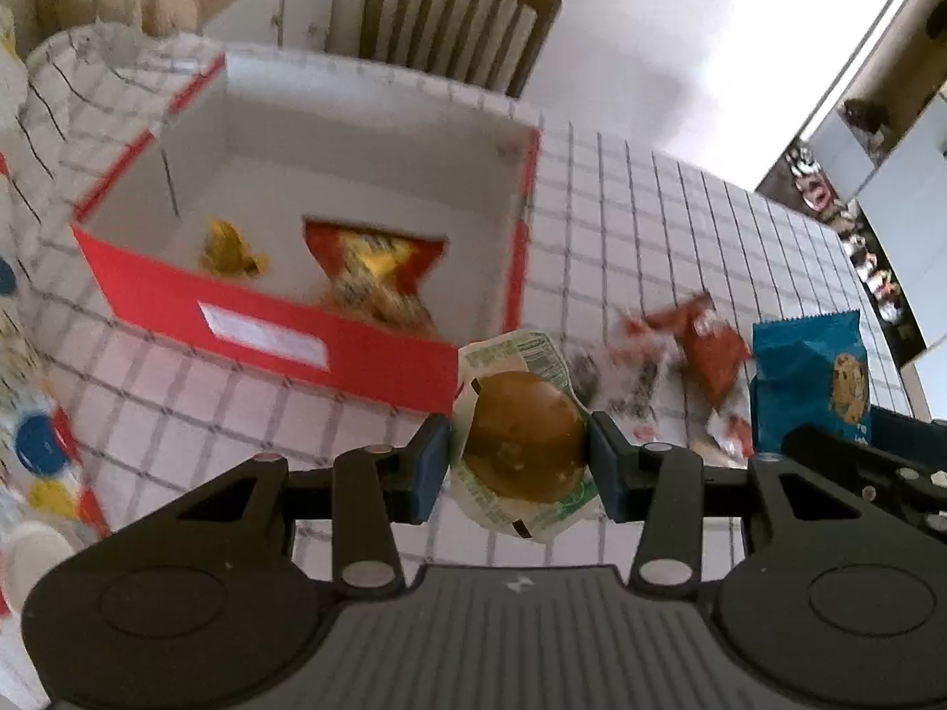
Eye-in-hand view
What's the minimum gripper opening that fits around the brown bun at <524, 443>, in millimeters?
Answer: 30
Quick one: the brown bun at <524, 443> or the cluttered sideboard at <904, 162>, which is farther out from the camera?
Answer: cluttered sideboard
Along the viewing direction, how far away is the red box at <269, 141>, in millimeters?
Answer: 391
